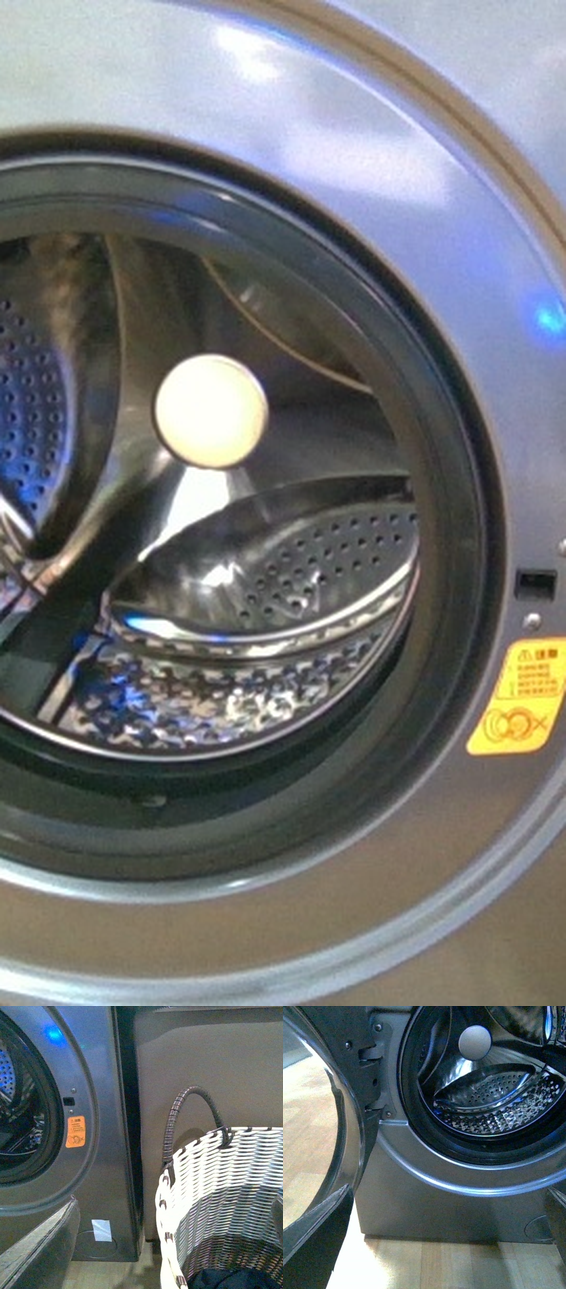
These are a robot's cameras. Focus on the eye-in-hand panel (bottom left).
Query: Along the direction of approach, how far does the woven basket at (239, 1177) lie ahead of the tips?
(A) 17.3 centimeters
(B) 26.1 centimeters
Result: B
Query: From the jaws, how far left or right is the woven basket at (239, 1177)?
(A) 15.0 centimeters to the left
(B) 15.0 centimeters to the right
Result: B
